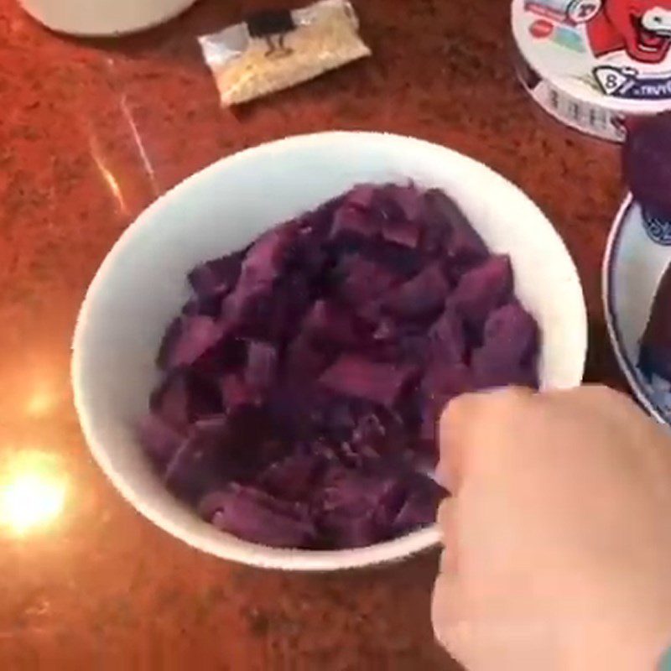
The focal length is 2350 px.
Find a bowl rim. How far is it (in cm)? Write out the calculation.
Pixel: (255, 549)
Endpoints: (226, 558), (335, 130)
Apparent size = √((335 − 226)² + (558 − 130)²) = 442 px
True size ≈ 17.0 cm
Depth = focal length × true size / apparent size = 2350 × 17.0 / 442 = 90.4 cm
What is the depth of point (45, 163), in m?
1.098
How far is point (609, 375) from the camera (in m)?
0.990
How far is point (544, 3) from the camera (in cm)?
109.2
